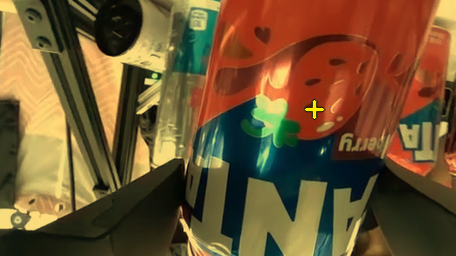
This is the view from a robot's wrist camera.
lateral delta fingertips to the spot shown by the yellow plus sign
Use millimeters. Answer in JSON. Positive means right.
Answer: {"right_mm": 7}
